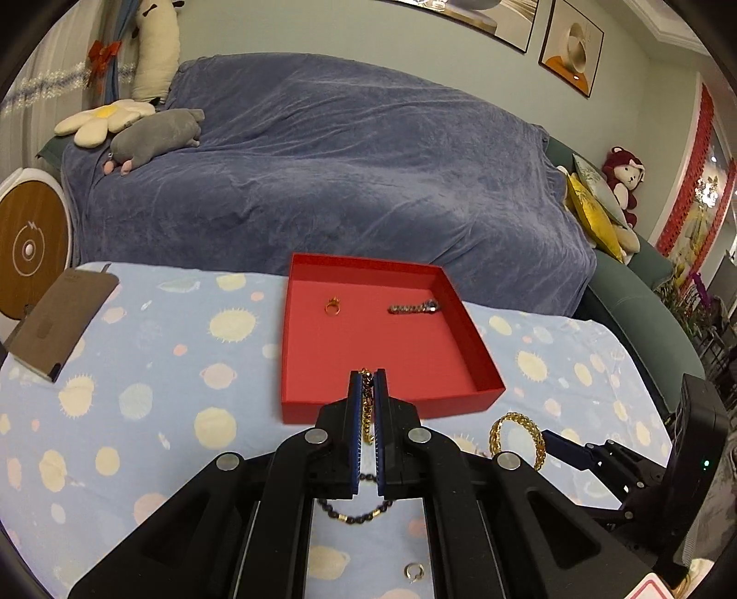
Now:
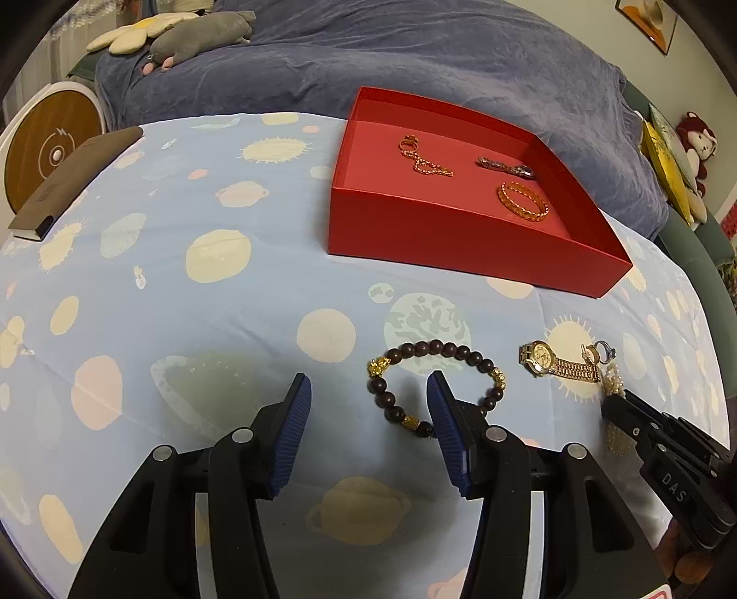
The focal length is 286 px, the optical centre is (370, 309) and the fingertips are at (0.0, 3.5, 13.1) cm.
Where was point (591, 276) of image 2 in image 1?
[476, 401]
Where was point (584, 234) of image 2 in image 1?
[475, 363]
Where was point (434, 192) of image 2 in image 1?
[352, 357]
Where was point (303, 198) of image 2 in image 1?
[261, 378]
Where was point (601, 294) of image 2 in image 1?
[487, 408]
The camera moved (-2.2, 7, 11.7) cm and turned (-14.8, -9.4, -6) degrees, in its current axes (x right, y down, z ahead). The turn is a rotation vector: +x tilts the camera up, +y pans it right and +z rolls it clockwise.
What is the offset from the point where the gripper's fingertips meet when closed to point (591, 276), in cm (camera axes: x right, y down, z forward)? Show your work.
Match in image 1: (476, 401)
Lens distortion: too large to triangulate
Depth by eye ≈ 17.5 cm
Right of the camera ≈ 17.4 cm
Down from the camera ≈ -2.6 cm
Offset = (right, down, depth) - fingertips = (17.4, -2.6, 17.5) - (0.0, 3.5, 13.1) = (17.4, -6.1, 4.4) cm
Between the fingers? no
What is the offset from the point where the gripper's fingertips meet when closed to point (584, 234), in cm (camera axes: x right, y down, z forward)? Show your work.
Match in image 1: (475, 363)
Lens distortion: too large to triangulate
Depth by eye ≈ 21.8 cm
Right of the camera ≈ 21.3 cm
Down from the camera ≈ -7.5 cm
Offset = (right, down, depth) - fingertips = (21.3, -7.5, 21.8) - (0.0, 3.5, 13.1) = (21.3, -11.0, 8.7) cm
Between the fingers? no
